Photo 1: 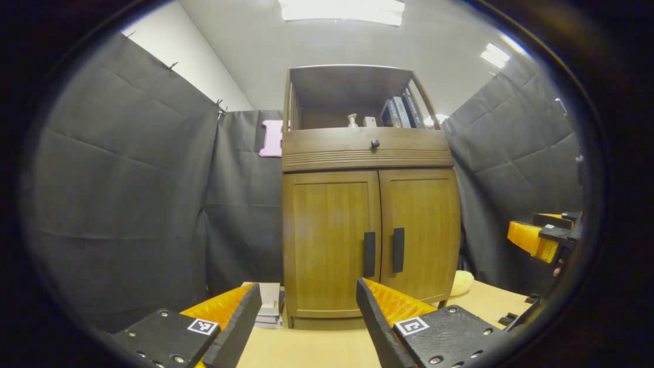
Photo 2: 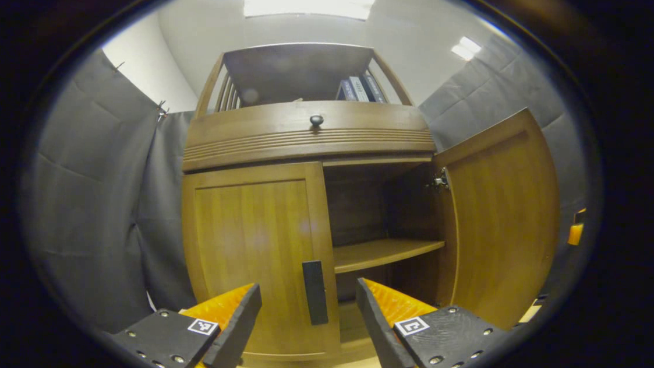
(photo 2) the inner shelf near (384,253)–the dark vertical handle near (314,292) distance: 202 millimetres
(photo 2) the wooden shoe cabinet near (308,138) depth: 365 millimetres
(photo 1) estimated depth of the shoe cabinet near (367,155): 527 millimetres
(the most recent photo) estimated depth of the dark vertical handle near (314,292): 286 millimetres
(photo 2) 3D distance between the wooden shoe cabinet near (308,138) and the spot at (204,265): 350 millimetres
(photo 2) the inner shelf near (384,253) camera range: 404 millimetres
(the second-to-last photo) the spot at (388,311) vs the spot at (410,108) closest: The spot at (388,311)
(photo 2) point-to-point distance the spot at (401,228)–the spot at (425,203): 178 millimetres
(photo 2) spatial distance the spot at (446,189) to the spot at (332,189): 427 millimetres
